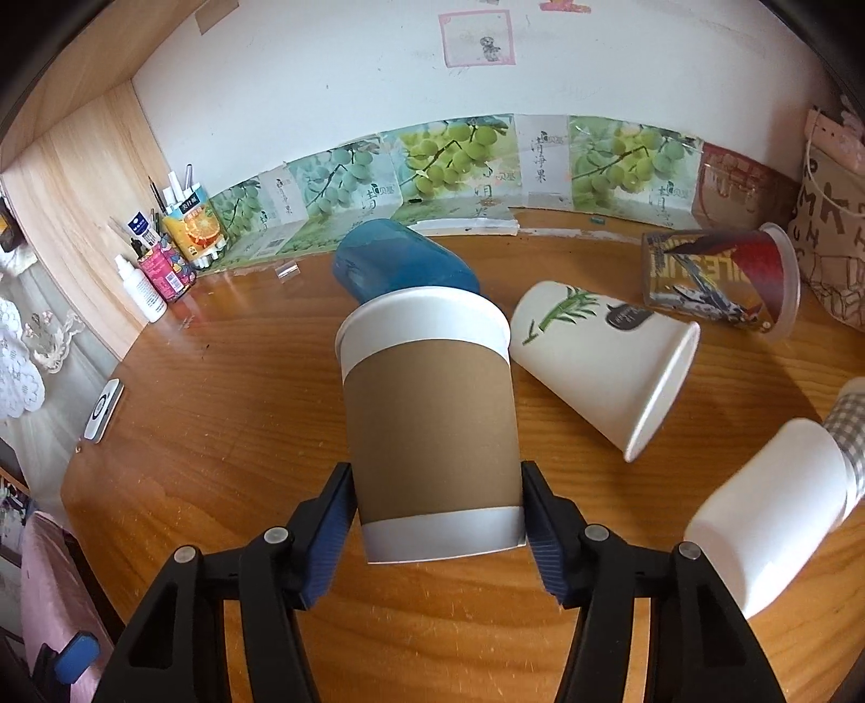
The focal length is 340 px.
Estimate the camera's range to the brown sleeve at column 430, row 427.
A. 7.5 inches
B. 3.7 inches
B.
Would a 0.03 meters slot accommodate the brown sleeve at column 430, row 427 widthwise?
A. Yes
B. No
B.
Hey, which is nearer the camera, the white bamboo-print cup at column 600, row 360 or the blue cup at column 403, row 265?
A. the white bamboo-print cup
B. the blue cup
A.
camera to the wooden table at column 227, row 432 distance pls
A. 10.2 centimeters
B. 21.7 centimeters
B.
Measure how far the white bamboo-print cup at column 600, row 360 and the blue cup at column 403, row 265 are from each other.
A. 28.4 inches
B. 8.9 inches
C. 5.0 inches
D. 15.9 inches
C.
